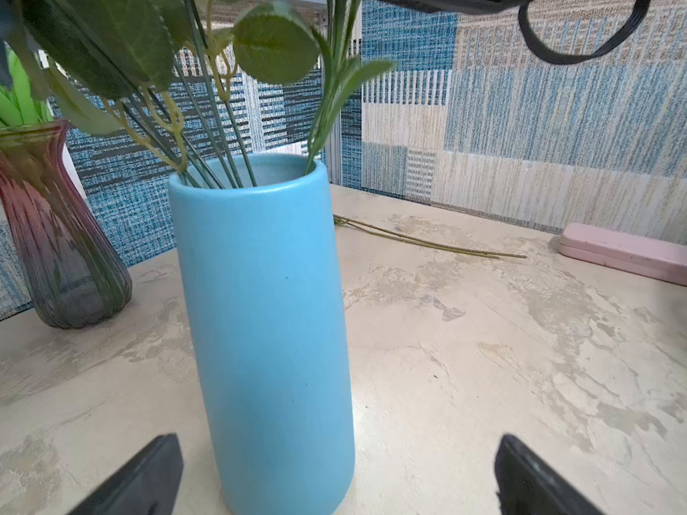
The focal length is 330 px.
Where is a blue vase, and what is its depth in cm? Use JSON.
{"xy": [257, 241], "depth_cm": 13.1}
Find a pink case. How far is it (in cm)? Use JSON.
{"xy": [643, 256], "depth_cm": 45.6}
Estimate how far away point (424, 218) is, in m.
0.667
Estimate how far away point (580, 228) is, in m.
0.534
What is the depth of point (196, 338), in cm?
16.1
